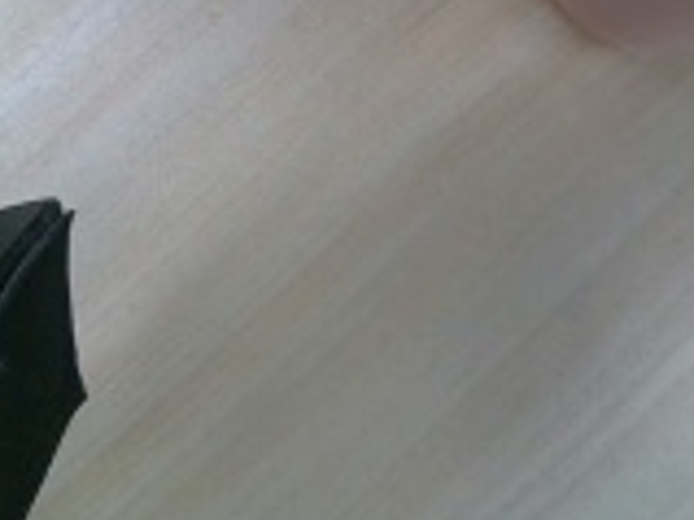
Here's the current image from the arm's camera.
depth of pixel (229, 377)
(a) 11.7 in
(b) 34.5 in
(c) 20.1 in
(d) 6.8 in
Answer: (d)
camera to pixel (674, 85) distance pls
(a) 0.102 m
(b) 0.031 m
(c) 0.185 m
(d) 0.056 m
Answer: (c)
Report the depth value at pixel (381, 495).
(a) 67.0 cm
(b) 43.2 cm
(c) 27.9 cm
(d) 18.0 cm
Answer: (d)
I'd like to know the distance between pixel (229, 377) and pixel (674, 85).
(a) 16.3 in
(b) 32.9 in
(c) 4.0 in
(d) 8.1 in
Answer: (c)
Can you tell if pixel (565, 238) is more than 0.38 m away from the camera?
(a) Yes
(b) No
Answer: (b)
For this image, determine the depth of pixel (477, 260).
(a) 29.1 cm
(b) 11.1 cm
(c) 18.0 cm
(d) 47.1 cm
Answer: (c)
